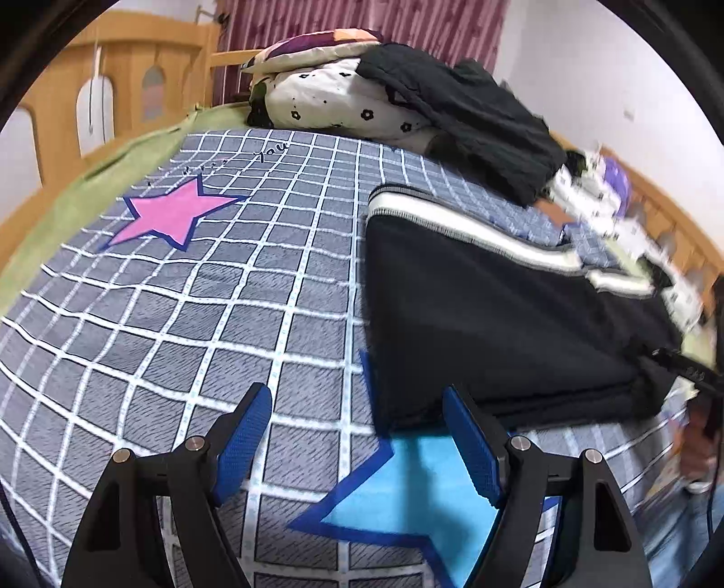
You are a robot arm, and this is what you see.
Going straight from the bed at (226, 294) to the pink star at (172, 217) covers 0.15 m.
The black pants at (488, 317) sits 0.18 m from the camera.
The estimated depth of the pink star at (172, 217) from the camera is 0.24 m.
Of the bed at (226, 294) and the blue star at (407, 498), the lower depth value goes to the blue star.
The straight-line distance between the blue star at (407, 498) and the black pants at (488, 317) is 0.13 m.
The distance from the camera to point (360, 245) is 0.26 m.
Of point (274, 377) and point (211, 194), the one farther from the camera is point (211, 194).
A straight line from point (321, 169) to point (415, 116) would be 0.30 m long.
